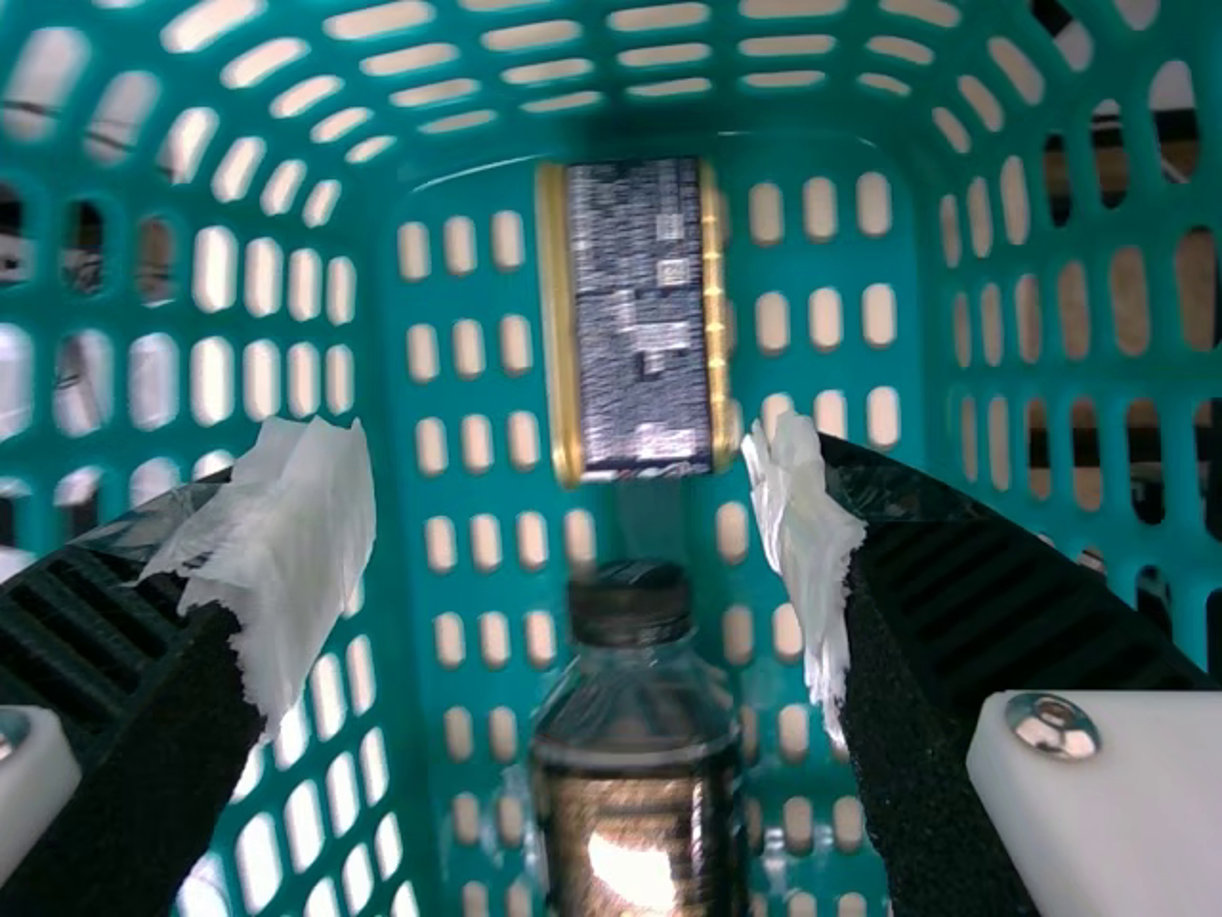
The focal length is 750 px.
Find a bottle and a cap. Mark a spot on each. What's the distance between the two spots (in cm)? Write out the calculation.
Bottle: pixel (634, 744), depth ≈ 21.1 cm
Cap: pixel (631, 602), depth ≈ 22.1 cm
Offset in the image plane ≈ 3.8 cm
Depth offset = 22.1 - 21.1 = 1.0 cm
Distance = √(offset in the image plane² + depth offset²) = √(3.8² + 1.0²) = 3.9 cm
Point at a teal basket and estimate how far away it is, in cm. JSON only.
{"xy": [270, 199], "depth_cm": 22.0}
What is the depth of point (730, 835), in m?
0.21
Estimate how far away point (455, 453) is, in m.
0.28
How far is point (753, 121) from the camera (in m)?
0.25
